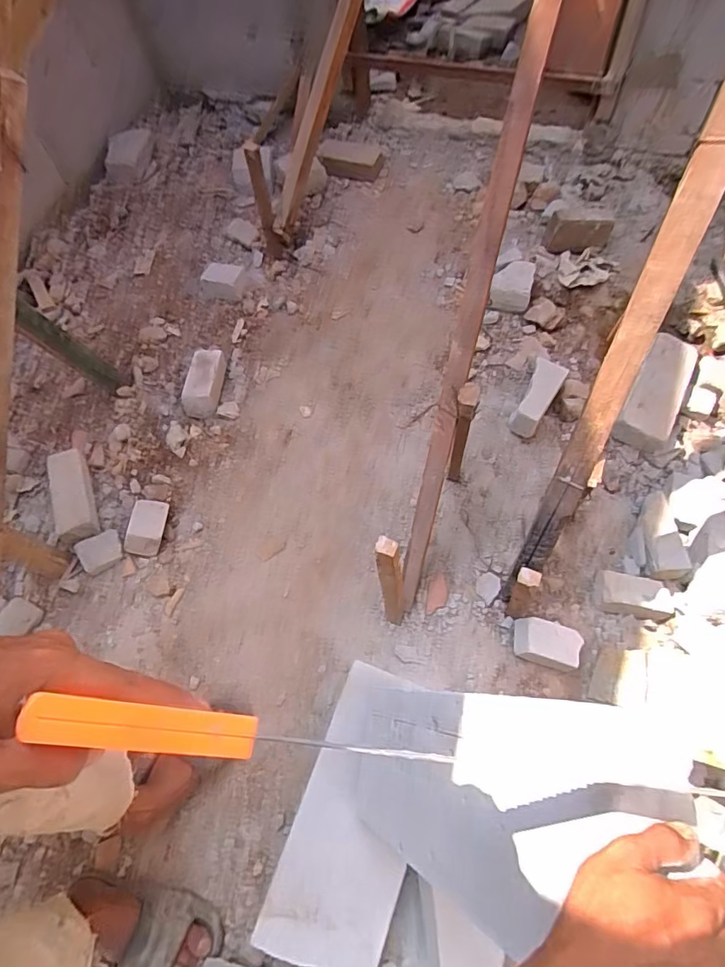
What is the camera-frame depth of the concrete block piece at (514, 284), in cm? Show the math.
Edge pixels: (518, 260), (508, 313)
Actual size across the line of sight ≈ 15.2 cm
Apparent size = sqrt((518 - 508)^2 + (313 - 260)^2) = 54 px
Focal length ≈ 510 px
Distance = focal length * actual size / apparent size = 510 * 15.2 / 54 = 143.6 cm
